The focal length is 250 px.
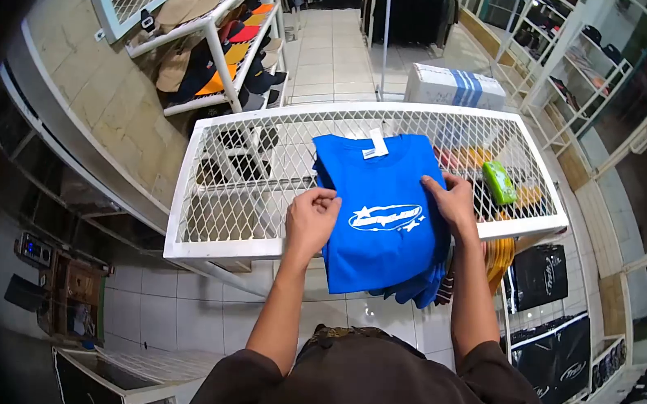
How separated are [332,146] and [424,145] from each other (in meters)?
0.198

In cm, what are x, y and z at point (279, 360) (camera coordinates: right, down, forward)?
(-7.9, 24.9, 34.1)

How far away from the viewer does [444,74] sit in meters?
1.268

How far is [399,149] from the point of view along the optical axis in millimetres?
523

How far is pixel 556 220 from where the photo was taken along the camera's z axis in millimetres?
424

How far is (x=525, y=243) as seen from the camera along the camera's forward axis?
605mm

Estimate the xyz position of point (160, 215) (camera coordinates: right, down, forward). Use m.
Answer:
(-0.522, 0.033, 0.679)

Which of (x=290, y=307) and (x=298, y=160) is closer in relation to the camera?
(x=290, y=307)

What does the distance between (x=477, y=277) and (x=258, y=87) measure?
3.609 ft

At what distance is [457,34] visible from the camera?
105.78 inches

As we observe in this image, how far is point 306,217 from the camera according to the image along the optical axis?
383 millimetres

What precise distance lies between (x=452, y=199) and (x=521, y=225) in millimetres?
237

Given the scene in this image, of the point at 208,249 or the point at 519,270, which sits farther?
the point at 519,270

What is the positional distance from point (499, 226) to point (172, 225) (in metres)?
0.722

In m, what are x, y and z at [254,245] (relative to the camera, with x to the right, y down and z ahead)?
(-0.131, 0.081, 0.459)

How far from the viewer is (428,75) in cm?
125.5

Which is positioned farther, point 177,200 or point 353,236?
point 177,200

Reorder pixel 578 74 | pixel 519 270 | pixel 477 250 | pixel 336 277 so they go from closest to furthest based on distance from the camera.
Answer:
1. pixel 477 250
2. pixel 336 277
3. pixel 519 270
4. pixel 578 74

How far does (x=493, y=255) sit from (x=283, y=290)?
632mm

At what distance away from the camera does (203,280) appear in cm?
145.3

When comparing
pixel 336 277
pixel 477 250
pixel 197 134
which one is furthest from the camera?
pixel 197 134

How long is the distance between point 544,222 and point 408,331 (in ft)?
3.529

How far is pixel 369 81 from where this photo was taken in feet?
7.239
